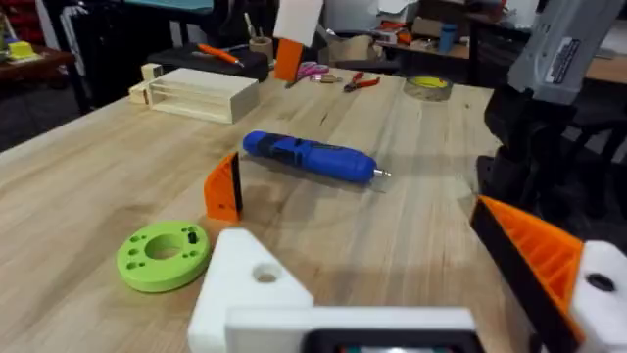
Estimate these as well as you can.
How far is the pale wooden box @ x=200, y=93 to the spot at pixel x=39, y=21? Somewhere around 3.691 m.
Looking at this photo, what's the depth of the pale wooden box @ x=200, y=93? I'd estimate 0.657 m.
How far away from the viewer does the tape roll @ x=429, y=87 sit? 0.791 m from the camera.
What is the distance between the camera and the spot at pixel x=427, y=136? Around 0.642 m.
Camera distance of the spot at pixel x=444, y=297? Looks like 0.348 m.
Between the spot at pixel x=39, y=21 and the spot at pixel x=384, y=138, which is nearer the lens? The spot at pixel x=384, y=138 is the nearer one.
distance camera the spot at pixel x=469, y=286 I'd say 0.359 m.
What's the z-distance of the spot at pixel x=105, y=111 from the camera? Roughly 0.689 m.
